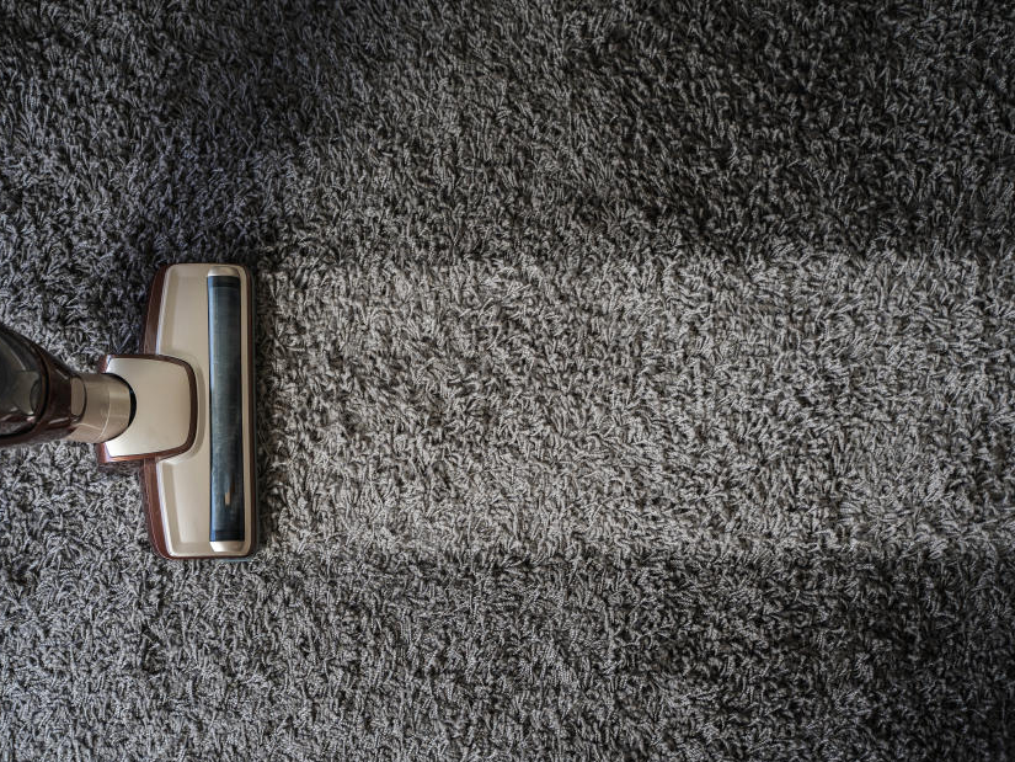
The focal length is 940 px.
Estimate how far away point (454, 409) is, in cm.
83.6
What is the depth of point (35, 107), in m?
0.858
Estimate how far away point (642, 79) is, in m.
0.845
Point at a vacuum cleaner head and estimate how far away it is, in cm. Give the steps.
Pixel: (218, 403)
Endpoints: (193, 265), (196, 555)
Size in the image = sqrt((196 - 193)^2 + (555 - 265)^2) = 290 px
Real size: about 24.5 cm
Distance = focal length * real size / size in the image = 940 * 24.5 / 290 = 79.4 cm
